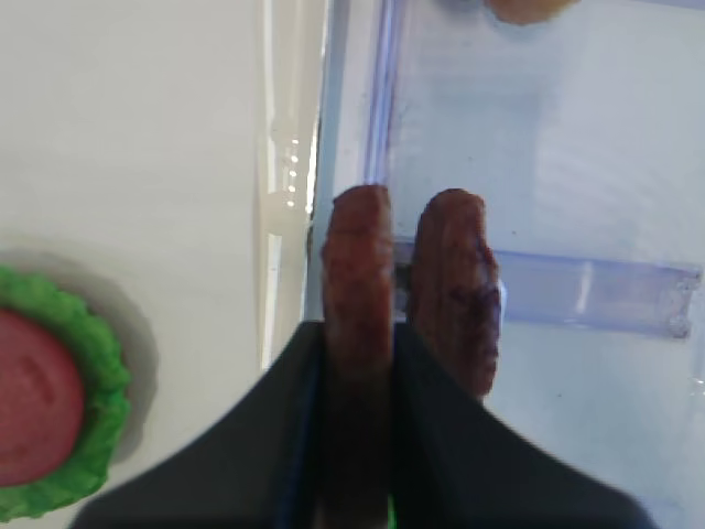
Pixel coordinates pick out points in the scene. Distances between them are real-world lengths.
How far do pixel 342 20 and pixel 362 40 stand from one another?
0.46 inches

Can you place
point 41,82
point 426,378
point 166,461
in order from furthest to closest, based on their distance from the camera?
point 41,82, point 426,378, point 166,461

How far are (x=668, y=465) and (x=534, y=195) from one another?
16.0 centimetres

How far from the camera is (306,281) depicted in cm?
24.8

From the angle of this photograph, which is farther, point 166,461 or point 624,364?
point 624,364

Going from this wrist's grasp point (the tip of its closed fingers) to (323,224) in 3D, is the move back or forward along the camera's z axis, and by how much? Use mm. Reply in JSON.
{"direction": "forward", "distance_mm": 120}

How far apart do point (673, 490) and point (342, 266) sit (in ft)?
0.91

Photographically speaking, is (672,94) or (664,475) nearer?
(672,94)

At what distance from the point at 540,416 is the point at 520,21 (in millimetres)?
185

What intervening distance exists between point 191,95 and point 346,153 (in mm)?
70

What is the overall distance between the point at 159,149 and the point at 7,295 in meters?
0.09

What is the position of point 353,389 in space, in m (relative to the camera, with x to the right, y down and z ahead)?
(0.000, 0.026, 0.098)

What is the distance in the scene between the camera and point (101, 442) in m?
0.23

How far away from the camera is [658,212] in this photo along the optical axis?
25.0cm

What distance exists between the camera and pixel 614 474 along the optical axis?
278 millimetres

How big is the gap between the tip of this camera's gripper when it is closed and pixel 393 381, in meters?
0.03

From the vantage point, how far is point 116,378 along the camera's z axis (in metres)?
0.23

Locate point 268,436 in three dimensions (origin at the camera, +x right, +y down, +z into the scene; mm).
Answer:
(-12, 26, 73)

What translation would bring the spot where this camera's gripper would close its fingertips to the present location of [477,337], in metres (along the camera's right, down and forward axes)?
(0.036, 0.001, 0.034)

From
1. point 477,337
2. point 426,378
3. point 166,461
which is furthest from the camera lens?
point 477,337

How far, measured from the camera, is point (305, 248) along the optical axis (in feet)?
0.81

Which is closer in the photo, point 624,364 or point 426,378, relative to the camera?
point 426,378

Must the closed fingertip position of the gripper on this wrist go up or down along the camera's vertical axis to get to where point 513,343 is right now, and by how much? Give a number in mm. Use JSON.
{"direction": "down", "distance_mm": 21}

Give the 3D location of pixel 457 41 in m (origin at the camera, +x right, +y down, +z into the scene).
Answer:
(0.043, -0.088, 0.230)

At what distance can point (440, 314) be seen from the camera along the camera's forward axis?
0.17 meters

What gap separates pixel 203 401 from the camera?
0.26 m

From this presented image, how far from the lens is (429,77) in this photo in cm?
23.3
